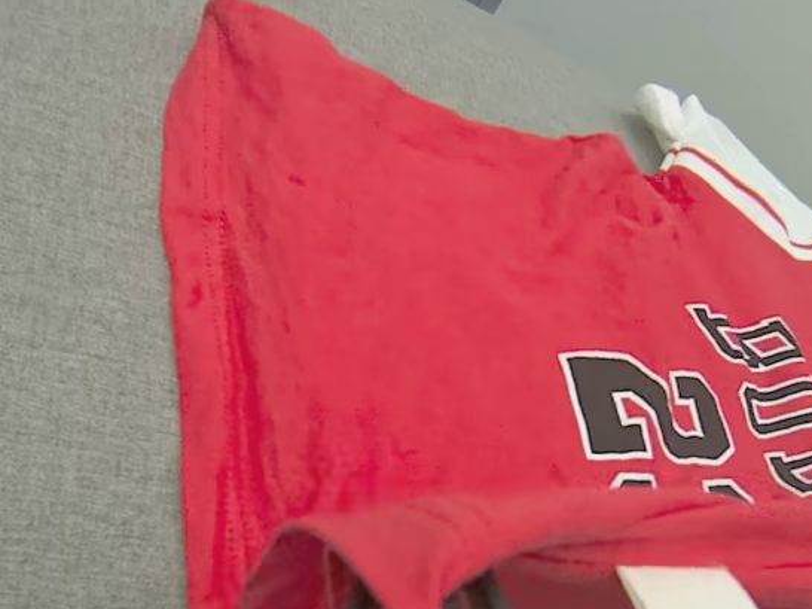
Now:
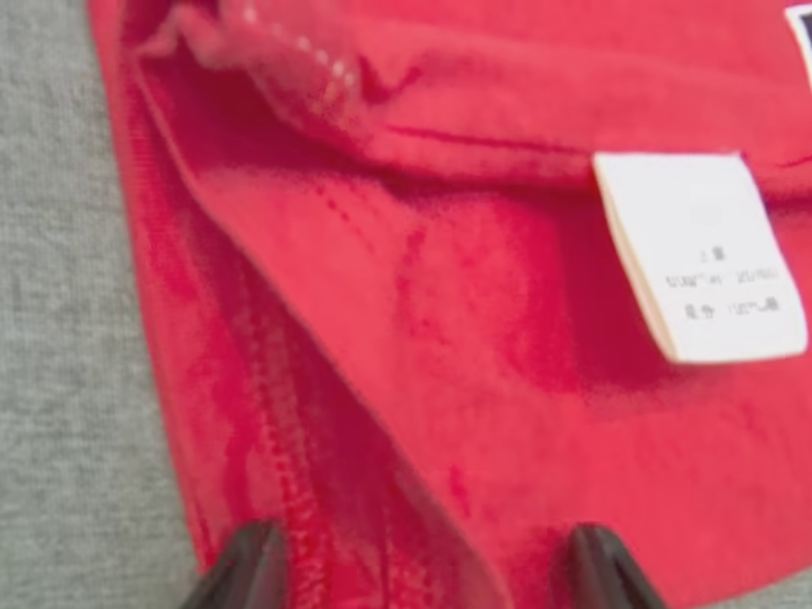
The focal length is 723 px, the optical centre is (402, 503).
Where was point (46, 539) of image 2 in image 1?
[112, 589]
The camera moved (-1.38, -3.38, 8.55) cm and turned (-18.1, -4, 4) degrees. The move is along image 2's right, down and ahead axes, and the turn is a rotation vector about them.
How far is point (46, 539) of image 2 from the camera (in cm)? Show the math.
Match in image 1: (112, 589)
Lens distortion: small
Without the rotation = (112, 589) rotated by (18.1, 4, -4) degrees = (166, 377)
Parallax in y = 377 - 539 = -162 px
Pixels from centre = 377 - 503 = -126 px
Depth = (focal length × move down - pixels from centre × move ahead) / parallax = (723 × (-3.38) - (-126) × 8.55) / (-162) = (-2443.74 - (-1077.3)) / (-162) = -1366.44 / (-162) = 8.4 cm
